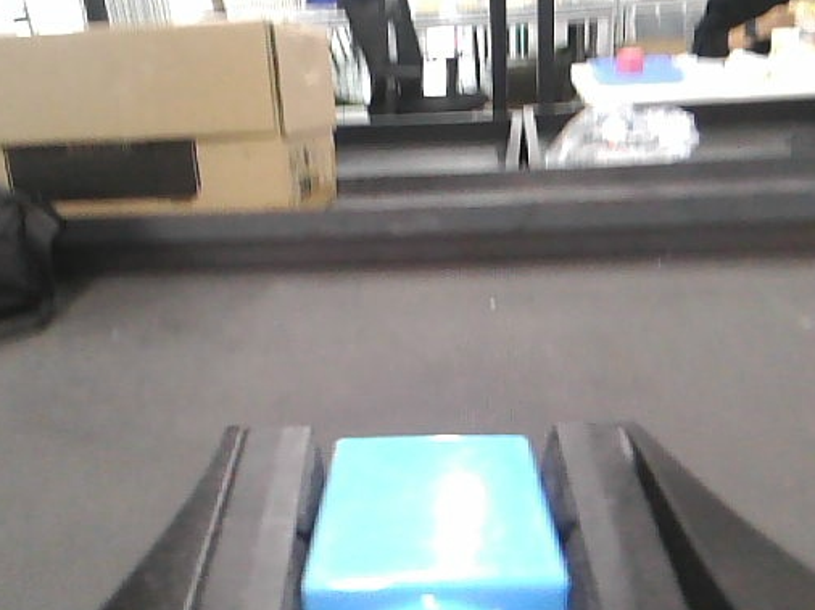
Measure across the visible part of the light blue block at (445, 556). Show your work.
Real size ≈ 2.7 cm
Edge pixels: (306, 556), (564, 556)
Size in the image = 564 - 306 = 258 px
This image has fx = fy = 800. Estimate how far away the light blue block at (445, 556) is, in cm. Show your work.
Distance = focal length · real size / size in the image = 800 · 2.7 / 258 = 8.4 cm
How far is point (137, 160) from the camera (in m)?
0.94
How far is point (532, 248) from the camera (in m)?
0.91
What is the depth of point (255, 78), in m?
0.90
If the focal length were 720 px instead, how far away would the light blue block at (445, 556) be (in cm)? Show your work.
Distance = focal length · real size / size in the image = 720 · 2.7 / 258 = 7.5 cm
